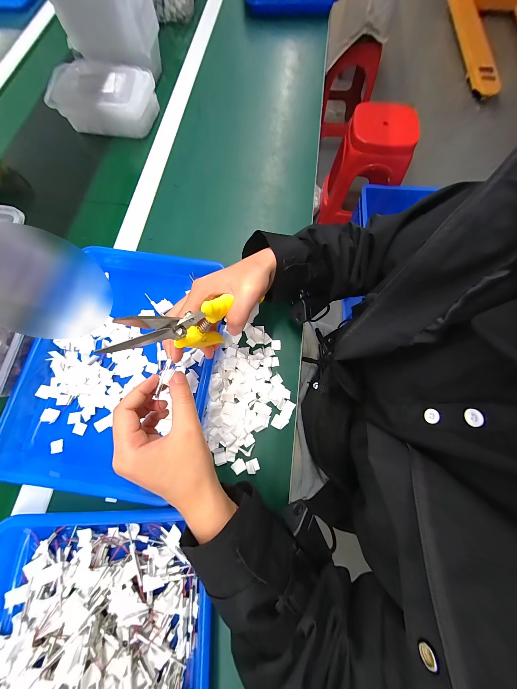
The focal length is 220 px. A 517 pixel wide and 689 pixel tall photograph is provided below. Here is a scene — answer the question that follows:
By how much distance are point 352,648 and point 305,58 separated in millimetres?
1025

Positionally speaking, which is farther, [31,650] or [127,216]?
[127,216]

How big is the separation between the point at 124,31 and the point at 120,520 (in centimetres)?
82.3

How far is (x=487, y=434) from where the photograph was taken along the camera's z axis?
0.152 metres

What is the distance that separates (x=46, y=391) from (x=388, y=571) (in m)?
0.440

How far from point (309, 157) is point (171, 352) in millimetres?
526

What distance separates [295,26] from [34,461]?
1138 mm

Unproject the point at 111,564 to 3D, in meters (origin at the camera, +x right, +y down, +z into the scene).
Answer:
(-0.163, 0.245, 0.250)

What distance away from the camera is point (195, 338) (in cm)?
22.9

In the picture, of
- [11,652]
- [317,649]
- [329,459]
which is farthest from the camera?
[329,459]

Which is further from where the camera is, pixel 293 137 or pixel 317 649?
pixel 293 137

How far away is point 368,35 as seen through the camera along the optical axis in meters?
1.069

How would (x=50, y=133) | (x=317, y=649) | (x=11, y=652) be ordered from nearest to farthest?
(x=317, y=649) < (x=11, y=652) < (x=50, y=133)

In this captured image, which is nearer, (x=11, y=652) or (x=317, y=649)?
(x=317, y=649)

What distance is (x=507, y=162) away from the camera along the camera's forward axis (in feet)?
0.528

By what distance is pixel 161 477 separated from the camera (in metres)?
0.183

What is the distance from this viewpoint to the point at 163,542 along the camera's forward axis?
0.261 meters

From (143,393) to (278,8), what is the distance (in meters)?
1.024

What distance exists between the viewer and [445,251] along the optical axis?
172 mm

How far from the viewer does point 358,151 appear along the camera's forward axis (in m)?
0.930

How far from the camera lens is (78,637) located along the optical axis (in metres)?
0.214

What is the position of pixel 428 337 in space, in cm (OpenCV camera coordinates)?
(14.5, -0.6, 19.2)

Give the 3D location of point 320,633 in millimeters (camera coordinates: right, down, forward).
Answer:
(51, 235, 183)
